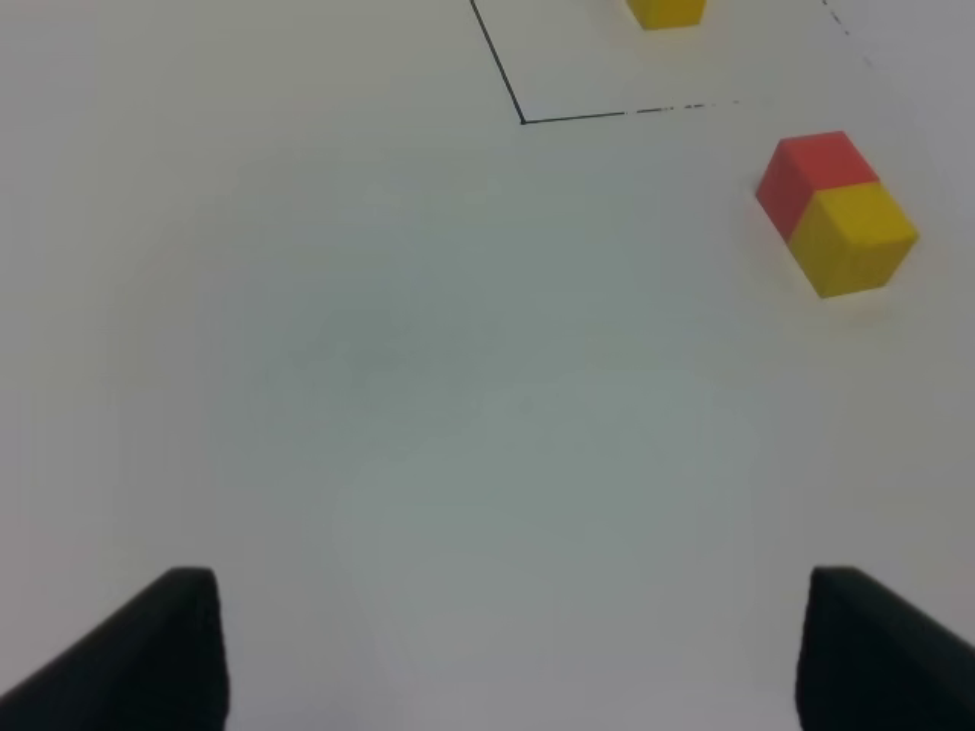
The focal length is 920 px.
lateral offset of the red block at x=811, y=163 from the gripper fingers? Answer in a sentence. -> The side offset from the fingertips to the red block at x=811, y=163 works out to 15.6 centimetres right.
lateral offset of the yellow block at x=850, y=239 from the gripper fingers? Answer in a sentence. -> The side offset from the fingertips to the yellow block at x=850, y=239 works out to 16.5 centimetres right.
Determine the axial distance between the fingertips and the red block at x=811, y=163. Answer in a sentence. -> Depth-wise, along the approach, the red block at x=811, y=163 lies in front of the fingers by 36.4 centimetres.
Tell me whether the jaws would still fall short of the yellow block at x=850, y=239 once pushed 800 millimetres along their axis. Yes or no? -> No
